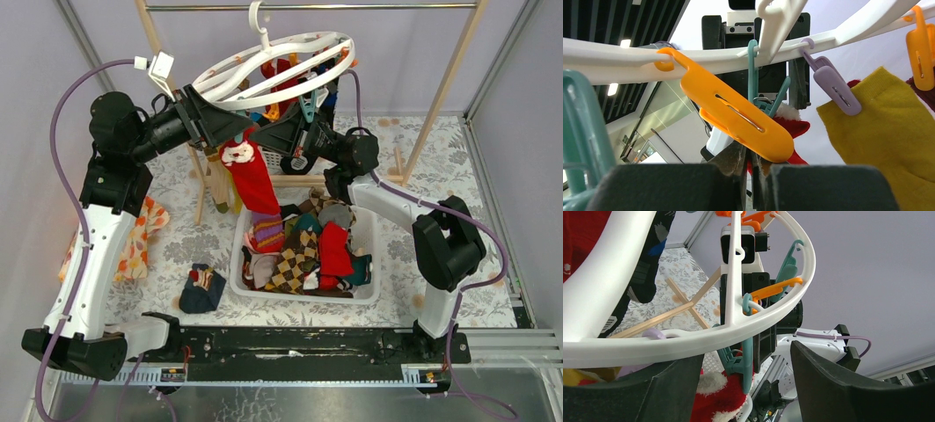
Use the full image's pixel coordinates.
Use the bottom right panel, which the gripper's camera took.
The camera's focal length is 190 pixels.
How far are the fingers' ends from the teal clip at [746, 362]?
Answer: 16 millimetres
